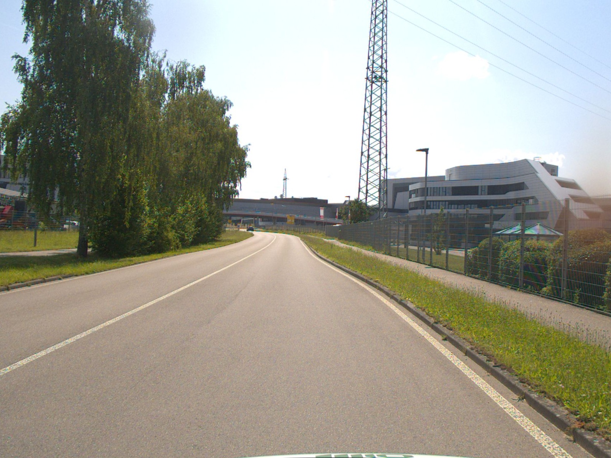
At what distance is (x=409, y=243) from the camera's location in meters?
30.1

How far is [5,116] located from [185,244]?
52.1ft

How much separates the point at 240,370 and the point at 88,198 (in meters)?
21.6

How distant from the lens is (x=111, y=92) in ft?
84.8

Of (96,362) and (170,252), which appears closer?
(96,362)

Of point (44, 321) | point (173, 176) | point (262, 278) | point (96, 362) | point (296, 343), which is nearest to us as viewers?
point (96, 362)

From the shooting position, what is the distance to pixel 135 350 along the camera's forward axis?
25.7 feet

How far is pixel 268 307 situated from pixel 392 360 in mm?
5369

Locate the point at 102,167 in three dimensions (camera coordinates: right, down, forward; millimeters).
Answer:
(-8678, -2508, 26750)

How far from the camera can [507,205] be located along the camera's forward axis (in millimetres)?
16633

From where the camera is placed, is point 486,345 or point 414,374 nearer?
point 414,374

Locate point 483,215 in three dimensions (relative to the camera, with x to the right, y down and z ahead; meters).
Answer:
(5.49, -0.40, 18.81)

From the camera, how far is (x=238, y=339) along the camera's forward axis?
8567 millimetres

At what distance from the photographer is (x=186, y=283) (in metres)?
17.2

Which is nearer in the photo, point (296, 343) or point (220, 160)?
point (296, 343)

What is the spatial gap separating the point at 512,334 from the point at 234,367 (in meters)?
3.39

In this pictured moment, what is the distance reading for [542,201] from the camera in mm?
14310

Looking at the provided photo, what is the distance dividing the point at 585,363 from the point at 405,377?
1.80 m

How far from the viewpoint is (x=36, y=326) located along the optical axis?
9.86 meters

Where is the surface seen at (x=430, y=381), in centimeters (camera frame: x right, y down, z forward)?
(128, 148, 627)

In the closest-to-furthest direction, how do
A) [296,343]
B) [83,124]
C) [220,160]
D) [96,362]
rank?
[96,362] < [296,343] < [83,124] < [220,160]

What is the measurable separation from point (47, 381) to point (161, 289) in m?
9.25

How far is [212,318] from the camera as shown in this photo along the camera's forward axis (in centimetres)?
1065
